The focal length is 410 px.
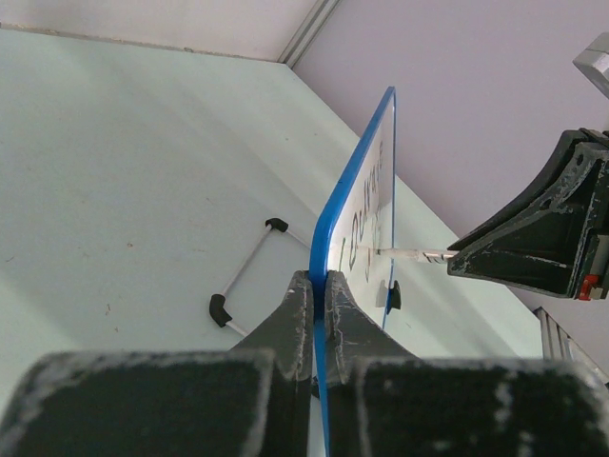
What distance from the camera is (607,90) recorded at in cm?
22.4

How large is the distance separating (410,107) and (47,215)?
0.67m

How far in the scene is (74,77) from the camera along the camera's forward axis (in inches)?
16.33

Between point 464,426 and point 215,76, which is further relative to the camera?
point 215,76

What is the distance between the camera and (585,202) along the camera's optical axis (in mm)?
238

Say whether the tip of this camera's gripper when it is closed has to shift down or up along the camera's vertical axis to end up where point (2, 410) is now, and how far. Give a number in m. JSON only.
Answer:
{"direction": "down", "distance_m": 0.071}

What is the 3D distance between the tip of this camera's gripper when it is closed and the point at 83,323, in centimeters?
18.7

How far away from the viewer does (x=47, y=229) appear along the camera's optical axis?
0.948ft

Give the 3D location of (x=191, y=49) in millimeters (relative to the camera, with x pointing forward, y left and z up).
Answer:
(627, 170, 272)

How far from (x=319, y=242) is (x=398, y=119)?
0.72 meters

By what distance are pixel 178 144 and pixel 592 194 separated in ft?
1.24

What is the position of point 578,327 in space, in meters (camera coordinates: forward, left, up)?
(0.778, -0.544, -0.196)

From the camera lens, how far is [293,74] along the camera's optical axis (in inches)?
32.76

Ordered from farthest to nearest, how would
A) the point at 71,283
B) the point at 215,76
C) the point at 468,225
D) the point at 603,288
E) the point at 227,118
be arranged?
the point at 468,225
the point at 215,76
the point at 227,118
the point at 71,283
the point at 603,288

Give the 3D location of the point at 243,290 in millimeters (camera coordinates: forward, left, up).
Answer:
(356, 52, -54)

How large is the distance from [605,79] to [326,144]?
497 mm

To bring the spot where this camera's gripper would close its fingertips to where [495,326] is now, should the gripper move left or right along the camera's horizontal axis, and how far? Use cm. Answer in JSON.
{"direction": "right", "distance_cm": 28.8}

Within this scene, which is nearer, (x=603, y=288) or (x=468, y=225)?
(x=603, y=288)

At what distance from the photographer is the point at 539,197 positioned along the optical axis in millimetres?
260

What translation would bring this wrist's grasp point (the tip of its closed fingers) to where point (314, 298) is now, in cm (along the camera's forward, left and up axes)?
(-3.7, 0.4, 0.0)

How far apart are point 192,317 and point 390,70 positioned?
2.149ft

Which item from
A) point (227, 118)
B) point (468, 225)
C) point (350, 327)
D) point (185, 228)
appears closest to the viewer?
point (350, 327)

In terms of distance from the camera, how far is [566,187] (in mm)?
239

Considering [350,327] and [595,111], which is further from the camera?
[595,111]

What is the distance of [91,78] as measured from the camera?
1.409ft

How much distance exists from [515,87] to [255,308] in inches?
24.41

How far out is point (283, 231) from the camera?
1.459 ft
